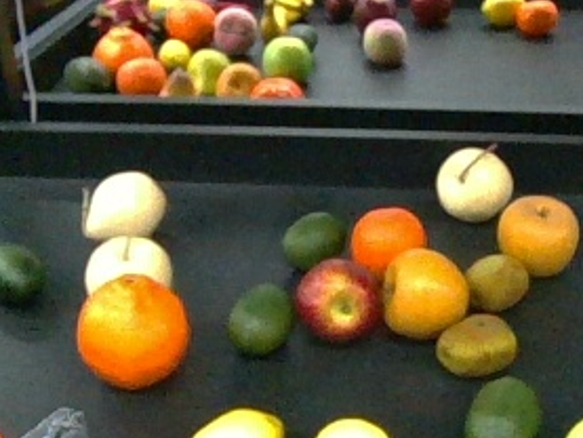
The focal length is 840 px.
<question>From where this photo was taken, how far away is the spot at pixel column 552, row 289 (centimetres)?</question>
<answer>approx. 85.3 centimeters</answer>
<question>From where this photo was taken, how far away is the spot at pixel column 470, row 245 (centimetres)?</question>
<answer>approx. 94.1 centimeters</answer>
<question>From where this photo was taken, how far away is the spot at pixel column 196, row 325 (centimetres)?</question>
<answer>approx. 82.9 centimeters</answer>
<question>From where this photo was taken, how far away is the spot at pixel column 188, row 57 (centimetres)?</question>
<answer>approx. 154.7 centimeters</answer>
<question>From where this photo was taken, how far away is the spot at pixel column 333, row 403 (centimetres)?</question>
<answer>approx. 71.8 centimeters</answer>
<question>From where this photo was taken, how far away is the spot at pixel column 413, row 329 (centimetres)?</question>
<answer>approx. 77.1 centimeters</answer>
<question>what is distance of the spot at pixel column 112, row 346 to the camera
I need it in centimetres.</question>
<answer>approx. 71.8 centimeters</answer>
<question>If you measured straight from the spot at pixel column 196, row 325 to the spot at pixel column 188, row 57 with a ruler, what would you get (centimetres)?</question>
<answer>approx. 82.4 centimeters</answer>
